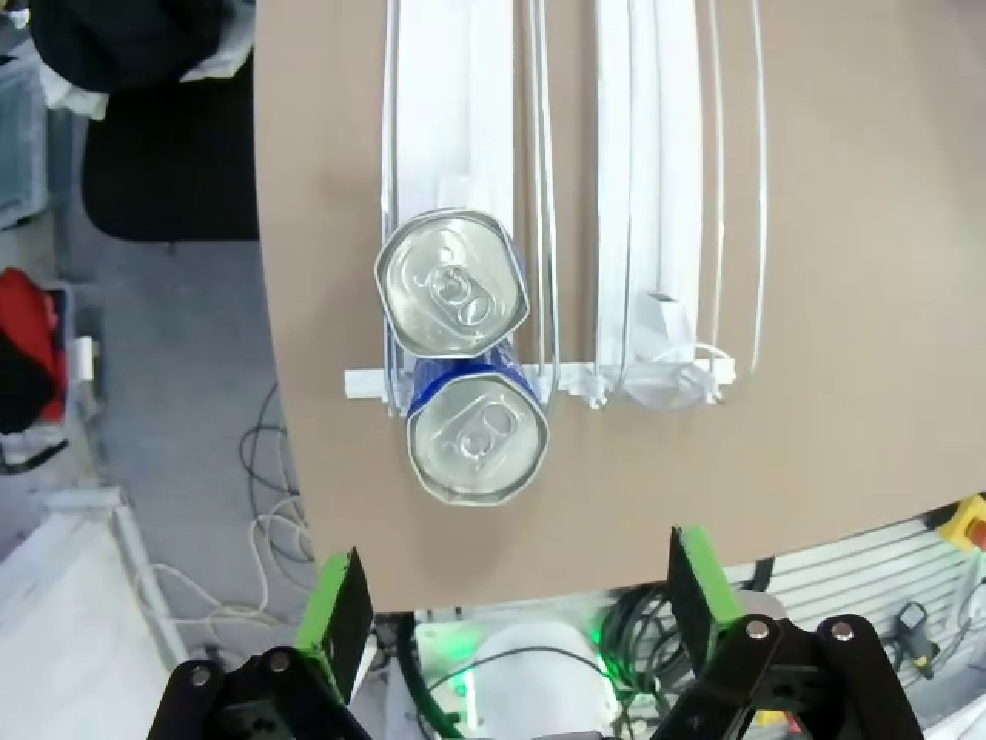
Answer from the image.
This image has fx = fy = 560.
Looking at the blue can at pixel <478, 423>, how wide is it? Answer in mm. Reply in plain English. Width-wise, the blue can at pixel <478, 423> comes in at 50 mm.
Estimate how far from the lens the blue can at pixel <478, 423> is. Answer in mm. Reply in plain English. Looking through the camera, the blue can at pixel <478, 423> is about 198 mm away.
